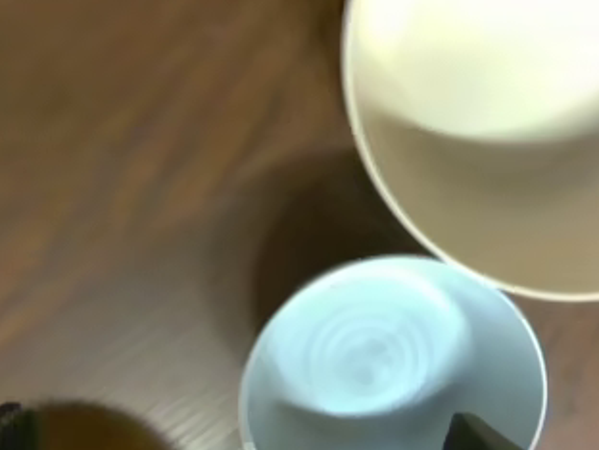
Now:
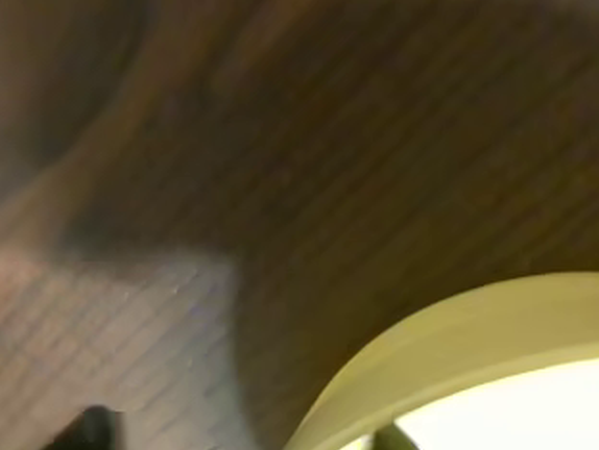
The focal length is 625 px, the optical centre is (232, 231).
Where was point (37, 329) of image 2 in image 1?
out of view
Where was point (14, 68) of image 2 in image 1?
out of view
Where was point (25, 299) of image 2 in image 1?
out of view
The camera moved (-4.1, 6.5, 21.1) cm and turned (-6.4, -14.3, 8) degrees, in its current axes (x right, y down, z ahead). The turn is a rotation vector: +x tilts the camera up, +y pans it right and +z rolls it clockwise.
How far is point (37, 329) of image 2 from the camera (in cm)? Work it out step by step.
Match in image 1: out of view, so can't triangulate
Depth ≈ 13.0 cm
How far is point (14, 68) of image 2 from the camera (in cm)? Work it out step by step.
Match in image 1: out of view, so can't triangulate
Depth ≈ 11.3 cm
